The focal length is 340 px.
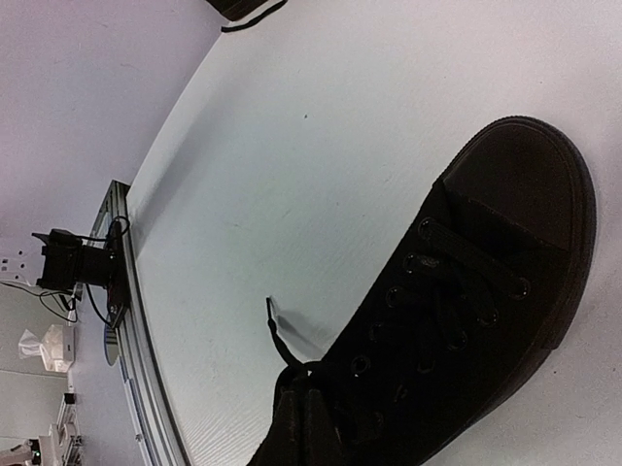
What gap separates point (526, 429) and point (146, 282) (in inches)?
18.05

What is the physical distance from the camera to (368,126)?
0.230m

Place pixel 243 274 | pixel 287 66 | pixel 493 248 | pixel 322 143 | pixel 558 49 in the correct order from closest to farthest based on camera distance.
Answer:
pixel 493 248
pixel 558 49
pixel 322 143
pixel 243 274
pixel 287 66

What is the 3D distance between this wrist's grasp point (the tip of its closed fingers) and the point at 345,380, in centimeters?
4.6

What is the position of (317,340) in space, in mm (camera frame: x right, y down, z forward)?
(9, 72, 218)

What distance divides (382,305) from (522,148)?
0.298 ft

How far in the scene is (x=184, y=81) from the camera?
0.529m

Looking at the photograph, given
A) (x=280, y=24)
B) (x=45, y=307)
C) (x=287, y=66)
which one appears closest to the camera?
(x=287, y=66)

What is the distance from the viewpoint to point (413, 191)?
195 millimetres

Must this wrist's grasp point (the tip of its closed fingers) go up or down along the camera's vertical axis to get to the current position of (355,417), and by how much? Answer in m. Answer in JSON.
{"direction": "down", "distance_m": 0.023}

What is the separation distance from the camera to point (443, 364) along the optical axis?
12.4 cm

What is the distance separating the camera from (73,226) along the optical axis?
23.93 inches

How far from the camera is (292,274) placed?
24.8 centimetres

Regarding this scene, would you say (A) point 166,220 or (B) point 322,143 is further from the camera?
(A) point 166,220

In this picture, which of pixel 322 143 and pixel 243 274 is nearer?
pixel 322 143

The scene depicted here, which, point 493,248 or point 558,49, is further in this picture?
point 558,49

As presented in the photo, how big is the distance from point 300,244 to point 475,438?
175 millimetres

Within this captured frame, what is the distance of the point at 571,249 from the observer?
9.9 centimetres

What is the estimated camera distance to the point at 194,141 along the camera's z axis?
427 millimetres

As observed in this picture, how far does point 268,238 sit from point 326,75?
15.3 cm

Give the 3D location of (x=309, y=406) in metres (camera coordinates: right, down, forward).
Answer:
(0.001, 0.046, 0.082)

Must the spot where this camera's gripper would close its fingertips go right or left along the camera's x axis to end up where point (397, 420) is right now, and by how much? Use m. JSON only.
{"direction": "right", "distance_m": 0.038}

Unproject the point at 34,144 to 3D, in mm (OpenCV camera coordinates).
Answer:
(-490, -163, 458)

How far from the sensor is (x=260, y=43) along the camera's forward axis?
379mm

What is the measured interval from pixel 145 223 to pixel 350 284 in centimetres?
39.5

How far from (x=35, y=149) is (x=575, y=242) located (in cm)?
71.8

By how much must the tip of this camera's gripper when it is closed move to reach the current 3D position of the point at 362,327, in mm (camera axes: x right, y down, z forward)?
(24, -9, 51)
